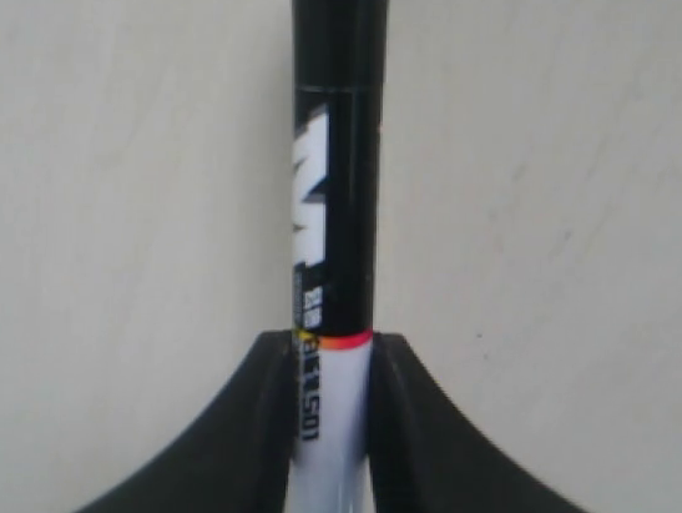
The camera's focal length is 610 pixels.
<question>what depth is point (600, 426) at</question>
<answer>6.2 inches</answer>
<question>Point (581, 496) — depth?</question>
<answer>6.7 inches</answer>
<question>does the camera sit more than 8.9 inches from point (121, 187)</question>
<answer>Nope</answer>
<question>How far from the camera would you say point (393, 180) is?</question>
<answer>5.3 inches</answer>
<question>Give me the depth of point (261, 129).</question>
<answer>5.4 inches</answer>
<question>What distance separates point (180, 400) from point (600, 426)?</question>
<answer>4.7 inches</answer>
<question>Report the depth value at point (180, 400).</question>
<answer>7.6 inches</answer>
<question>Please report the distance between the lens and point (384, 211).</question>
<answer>5.5 inches</answer>
